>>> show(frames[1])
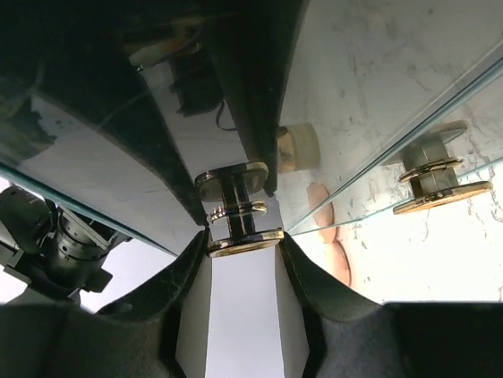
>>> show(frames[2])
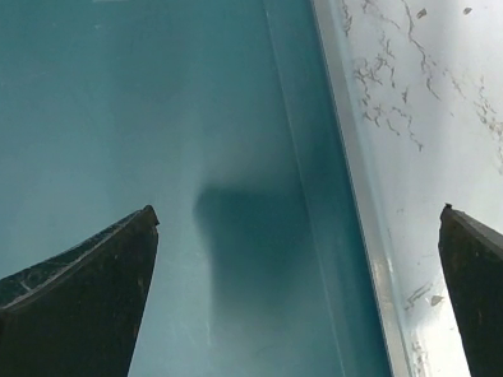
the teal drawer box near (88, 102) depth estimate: 7.2 in
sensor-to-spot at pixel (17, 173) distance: 7.6 in
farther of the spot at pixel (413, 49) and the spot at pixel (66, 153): The spot at pixel (413, 49)
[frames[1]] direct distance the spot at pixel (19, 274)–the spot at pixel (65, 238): 2.4 in
